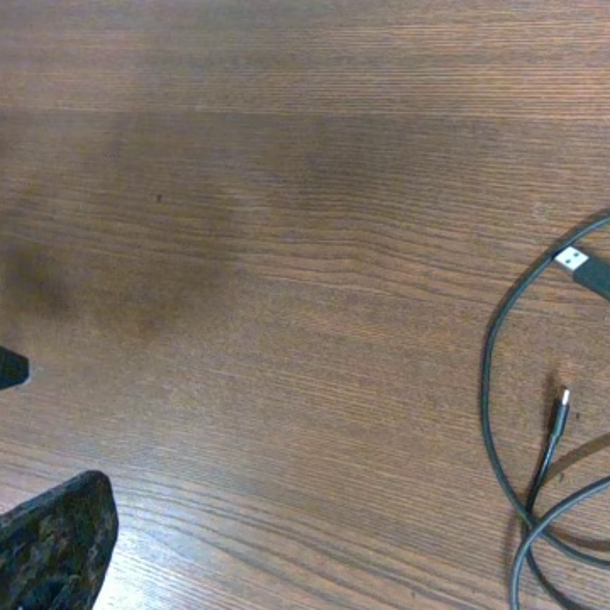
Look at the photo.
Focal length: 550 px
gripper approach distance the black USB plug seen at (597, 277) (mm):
179
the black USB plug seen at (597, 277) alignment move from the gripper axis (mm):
104 to the right / 29 down
